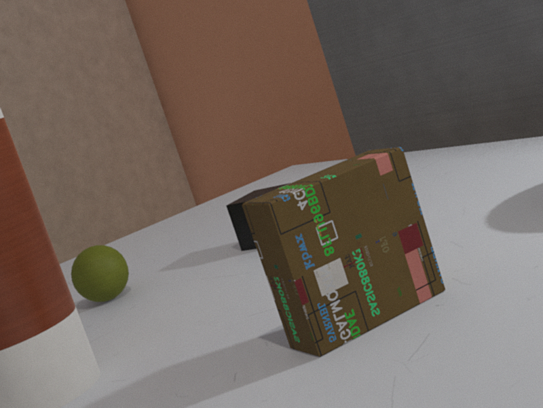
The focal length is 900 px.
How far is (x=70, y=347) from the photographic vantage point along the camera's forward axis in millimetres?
474

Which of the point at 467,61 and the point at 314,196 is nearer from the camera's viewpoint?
the point at 314,196

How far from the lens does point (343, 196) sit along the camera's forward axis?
418mm

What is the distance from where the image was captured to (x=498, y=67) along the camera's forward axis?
2.945 ft

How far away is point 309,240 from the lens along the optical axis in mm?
409

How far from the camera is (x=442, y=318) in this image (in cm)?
41.0

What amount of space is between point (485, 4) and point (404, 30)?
124mm

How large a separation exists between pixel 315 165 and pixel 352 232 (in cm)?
59.6

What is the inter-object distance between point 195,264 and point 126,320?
0.115 meters

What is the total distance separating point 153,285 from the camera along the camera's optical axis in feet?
2.220

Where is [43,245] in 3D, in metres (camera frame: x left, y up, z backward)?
(0.121, -0.022, -0.474)

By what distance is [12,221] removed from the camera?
1.500 ft

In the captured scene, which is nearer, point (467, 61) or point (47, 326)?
point (47, 326)

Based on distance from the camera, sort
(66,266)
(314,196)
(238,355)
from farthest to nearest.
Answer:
(66,266)
(238,355)
(314,196)

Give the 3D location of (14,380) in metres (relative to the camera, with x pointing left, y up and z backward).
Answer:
(0.131, -0.090, -0.455)

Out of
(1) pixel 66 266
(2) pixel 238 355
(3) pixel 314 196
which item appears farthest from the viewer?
(1) pixel 66 266

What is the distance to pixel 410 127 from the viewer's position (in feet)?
3.403

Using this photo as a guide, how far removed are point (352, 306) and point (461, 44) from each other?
0.571 m

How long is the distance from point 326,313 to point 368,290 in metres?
0.025

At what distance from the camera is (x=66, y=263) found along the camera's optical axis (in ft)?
2.990

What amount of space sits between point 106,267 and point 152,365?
7.33 inches

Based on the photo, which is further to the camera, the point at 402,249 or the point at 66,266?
the point at 66,266

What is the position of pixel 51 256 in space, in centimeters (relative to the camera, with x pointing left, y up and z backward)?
(11.8, -2.8, -47.9)
